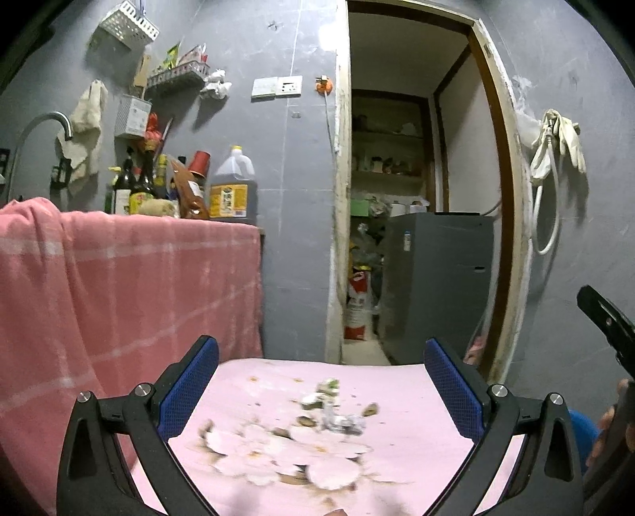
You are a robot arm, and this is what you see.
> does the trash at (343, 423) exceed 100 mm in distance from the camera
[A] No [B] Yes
B
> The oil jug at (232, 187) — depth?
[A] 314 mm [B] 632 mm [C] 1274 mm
B
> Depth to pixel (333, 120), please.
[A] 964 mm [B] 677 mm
B
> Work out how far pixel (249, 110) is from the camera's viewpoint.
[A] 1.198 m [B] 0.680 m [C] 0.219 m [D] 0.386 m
B
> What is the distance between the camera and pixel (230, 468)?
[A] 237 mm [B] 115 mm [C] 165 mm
C
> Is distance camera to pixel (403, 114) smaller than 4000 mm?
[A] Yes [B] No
A
